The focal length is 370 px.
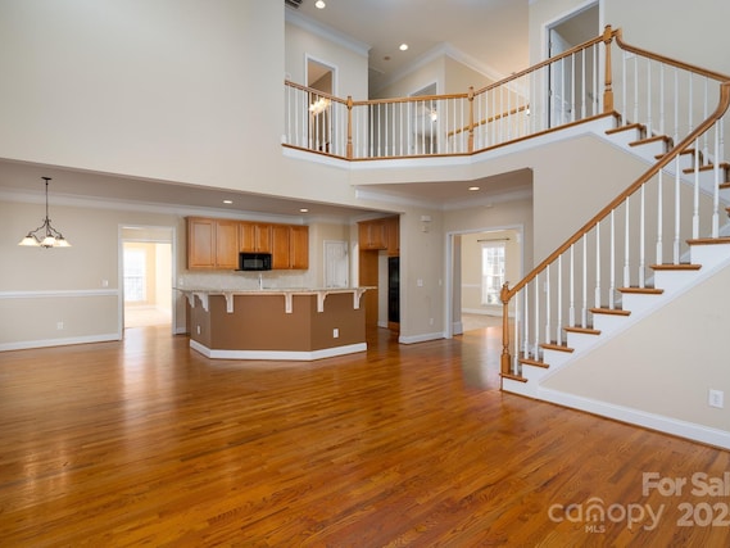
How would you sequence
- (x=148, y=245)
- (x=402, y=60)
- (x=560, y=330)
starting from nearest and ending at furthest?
1. (x=560, y=330)
2. (x=402, y=60)
3. (x=148, y=245)

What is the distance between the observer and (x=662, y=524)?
193 centimetres

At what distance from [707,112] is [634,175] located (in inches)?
48.4

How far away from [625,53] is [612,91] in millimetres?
540

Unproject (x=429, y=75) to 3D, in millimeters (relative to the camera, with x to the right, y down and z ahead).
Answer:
(1340, -4154, 7710)

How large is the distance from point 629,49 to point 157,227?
7.75 metres

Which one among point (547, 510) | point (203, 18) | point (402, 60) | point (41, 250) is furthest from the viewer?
point (402, 60)

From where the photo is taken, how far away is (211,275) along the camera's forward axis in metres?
7.93

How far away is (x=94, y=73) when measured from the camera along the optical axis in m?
3.80

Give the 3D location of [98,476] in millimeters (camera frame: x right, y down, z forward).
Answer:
(-1712, 1301, 2364)

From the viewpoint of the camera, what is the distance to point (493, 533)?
1.86 metres

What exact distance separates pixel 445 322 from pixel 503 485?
517 cm

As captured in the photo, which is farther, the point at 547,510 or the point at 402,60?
the point at 402,60

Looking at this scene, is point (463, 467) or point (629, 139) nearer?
point (463, 467)

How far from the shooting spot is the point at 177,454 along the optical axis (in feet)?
8.70

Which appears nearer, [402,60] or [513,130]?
[513,130]

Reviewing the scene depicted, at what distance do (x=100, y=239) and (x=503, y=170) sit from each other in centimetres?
700

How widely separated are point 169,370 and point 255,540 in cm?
371

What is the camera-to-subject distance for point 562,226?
14.4 ft

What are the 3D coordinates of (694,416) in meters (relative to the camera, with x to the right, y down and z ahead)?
(2.53, 1.09, 2.83)

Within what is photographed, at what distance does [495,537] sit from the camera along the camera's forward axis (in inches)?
72.1

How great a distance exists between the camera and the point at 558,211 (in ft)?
14.5

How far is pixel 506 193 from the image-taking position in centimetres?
635
